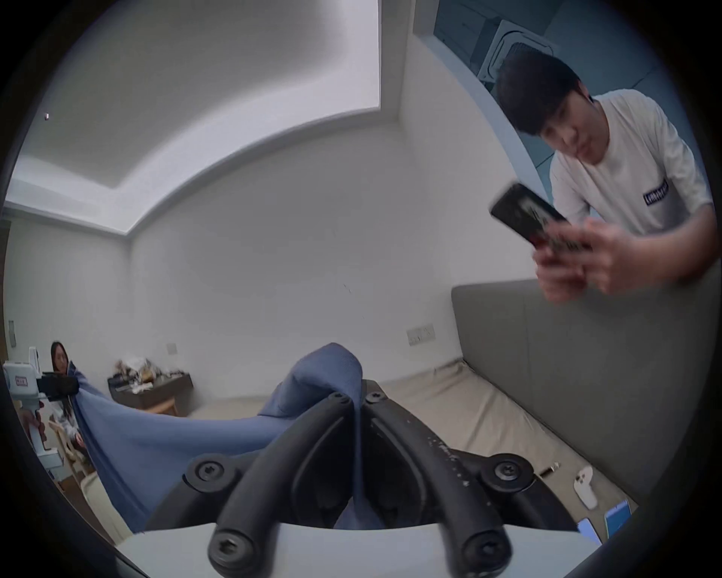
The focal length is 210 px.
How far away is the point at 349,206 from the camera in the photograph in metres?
1.372

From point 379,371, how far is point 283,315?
0.746m

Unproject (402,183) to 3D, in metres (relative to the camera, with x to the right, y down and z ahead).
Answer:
(0.288, -0.737, 1.347)

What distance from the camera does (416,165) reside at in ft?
4.396

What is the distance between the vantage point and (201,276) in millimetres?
1448

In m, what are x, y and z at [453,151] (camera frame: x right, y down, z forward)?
(0.437, -0.654, 0.809)

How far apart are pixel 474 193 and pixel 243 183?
5.447 ft

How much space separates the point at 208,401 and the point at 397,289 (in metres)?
1.897

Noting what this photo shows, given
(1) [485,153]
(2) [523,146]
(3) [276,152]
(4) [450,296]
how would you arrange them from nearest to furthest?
1. (2) [523,146]
2. (1) [485,153]
3. (4) [450,296]
4. (3) [276,152]

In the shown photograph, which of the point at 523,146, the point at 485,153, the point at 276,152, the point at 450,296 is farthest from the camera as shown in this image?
the point at 276,152

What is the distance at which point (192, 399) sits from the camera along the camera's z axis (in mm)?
1443

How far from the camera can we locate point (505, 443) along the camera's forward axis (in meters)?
0.474

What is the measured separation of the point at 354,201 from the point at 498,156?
99.2 centimetres

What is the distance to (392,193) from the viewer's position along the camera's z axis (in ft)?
4.433

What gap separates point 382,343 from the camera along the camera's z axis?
133.6 cm

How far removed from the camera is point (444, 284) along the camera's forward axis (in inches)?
51.69

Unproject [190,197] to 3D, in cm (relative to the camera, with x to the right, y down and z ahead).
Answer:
(-164.4, -88.7, 149.0)

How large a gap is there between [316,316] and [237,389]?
36.60 inches

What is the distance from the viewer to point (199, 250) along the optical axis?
4.776ft

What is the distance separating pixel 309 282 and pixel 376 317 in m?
0.494

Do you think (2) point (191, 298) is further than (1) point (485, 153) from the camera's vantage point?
Yes

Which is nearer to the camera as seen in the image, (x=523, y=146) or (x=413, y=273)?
(x=523, y=146)

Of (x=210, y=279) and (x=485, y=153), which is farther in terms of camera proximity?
(x=210, y=279)
